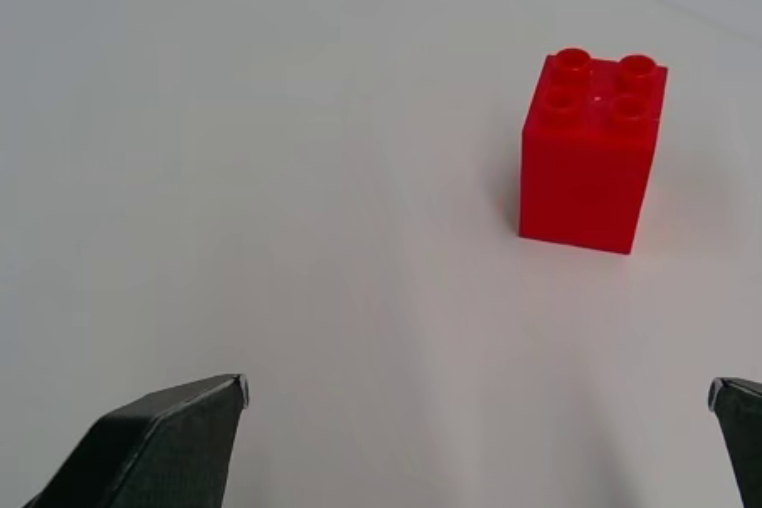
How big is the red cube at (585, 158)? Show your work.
True span ≈ 4.7 cm
Endpoints: (571, 246), (602, 59)
Span in pixels = sqrt((602 - 571)^2 + (246 - 59)^2) = 190 px
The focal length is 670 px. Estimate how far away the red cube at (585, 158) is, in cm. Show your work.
Distance from the camera = focal length * true span / span in pixels = 670 * 4.7 / 190 = 16.6 cm
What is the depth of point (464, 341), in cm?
16.2
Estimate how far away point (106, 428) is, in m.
0.071
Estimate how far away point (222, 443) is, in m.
0.091
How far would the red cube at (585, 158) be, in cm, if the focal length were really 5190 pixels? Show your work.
Distance from the camera = focal length * true span / span in pixels = 5190 * 4.7 / 190 = 128.4 cm
